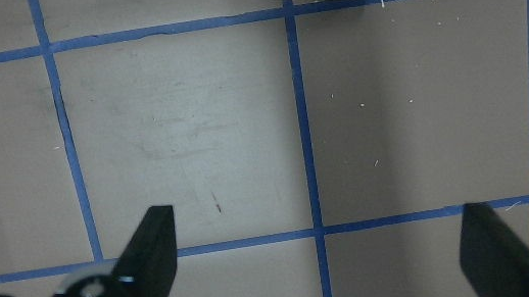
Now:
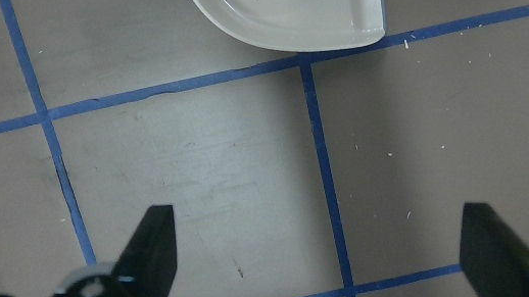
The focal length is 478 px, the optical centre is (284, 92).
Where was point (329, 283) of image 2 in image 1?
[300, 222]
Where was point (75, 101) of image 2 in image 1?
[76, 36]
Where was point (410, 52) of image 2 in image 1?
[385, 11]
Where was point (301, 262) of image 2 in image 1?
[276, 202]
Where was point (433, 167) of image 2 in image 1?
[401, 120]
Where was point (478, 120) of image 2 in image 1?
[444, 79]
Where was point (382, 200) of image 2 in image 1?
[353, 148]
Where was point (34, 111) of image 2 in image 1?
[37, 44]
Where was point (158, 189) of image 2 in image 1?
[148, 124]
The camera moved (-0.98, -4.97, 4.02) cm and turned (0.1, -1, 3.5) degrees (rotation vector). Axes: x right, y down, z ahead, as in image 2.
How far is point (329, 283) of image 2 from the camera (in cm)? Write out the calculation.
In image 1: (300, 222)
Lens distortion: small
With the camera's turn undone = (300, 222) rotated by (-0.1, 1, -3.5) degrees = (316, 222)
Shift in y = 222 − 283 = -61 px
Pixels from centre = 222 − 92 = 130 px
Depth = (focal length × move down − pixels from centre × move ahead) ÷ shift = (478 × (-4.97) − 130 × 4.02) ÷ (-61) = (-2375.66 − 522.6) ÷ (-61) = -2898.26 ÷ (-61) = 47.5 cm
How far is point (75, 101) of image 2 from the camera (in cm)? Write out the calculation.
In image 1: (76, 36)
Lens distortion: small
With the camera's turn undone = (76, 36) rotated by (-0.1, 1, -3.5) degrees = (83, 50)
Shift in y = 50 − 101 = -51 px
Pixels from centre = 50 − 92 = -42 px
Depth = (focal length × move down − pixels from centre × move ahead) ÷ shift = (478 × (-4.97) − (-42) × 4.02) ÷ (-51) = (-2375.66 − (-168.84)) ÷ (-51) = -2206.82 ÷ (-51) = 43.3 cm
